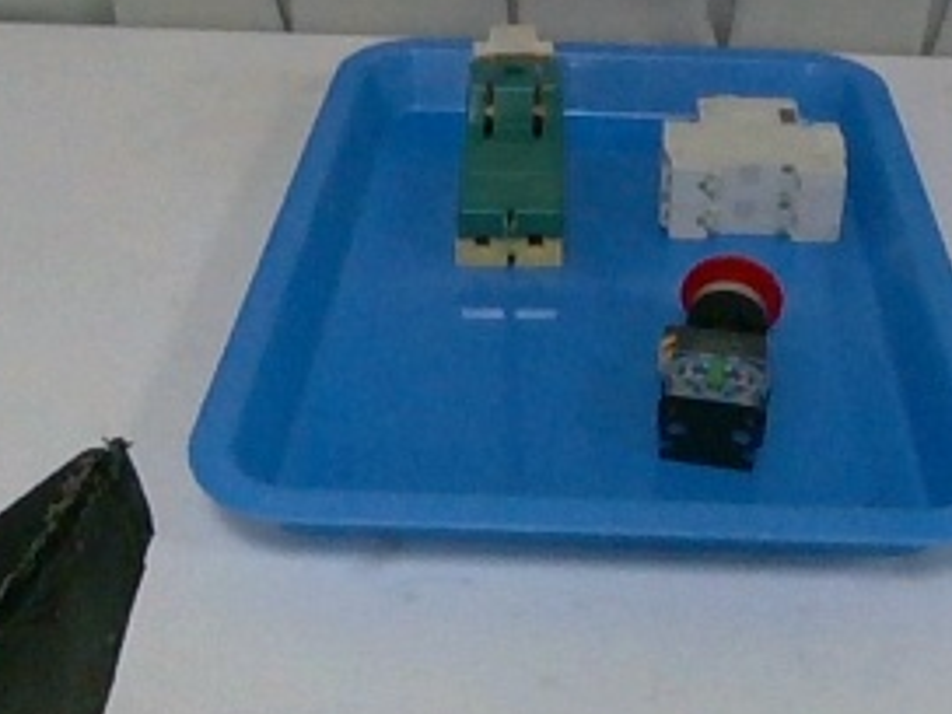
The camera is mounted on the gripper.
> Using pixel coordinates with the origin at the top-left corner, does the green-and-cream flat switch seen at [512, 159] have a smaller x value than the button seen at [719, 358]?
Yes.
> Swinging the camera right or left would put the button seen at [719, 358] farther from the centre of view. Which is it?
Left.
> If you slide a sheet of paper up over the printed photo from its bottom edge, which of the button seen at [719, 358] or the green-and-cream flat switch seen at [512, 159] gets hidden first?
The button.
